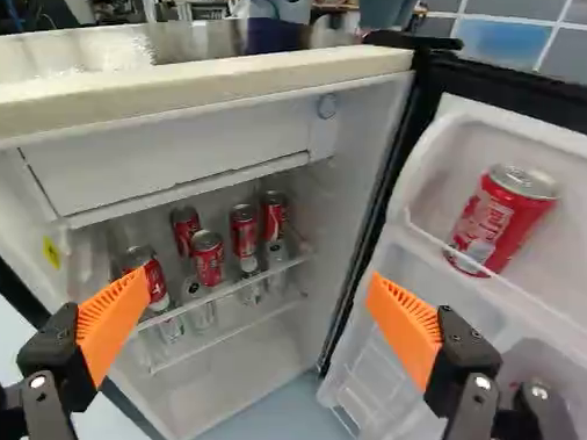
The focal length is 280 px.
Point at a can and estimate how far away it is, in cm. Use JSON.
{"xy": [208, 259], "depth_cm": 49.3}
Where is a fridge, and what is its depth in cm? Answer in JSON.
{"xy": [169, 89], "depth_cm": 20.3}
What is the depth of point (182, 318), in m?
0.621
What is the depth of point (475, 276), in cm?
27.7
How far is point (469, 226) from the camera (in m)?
0.264
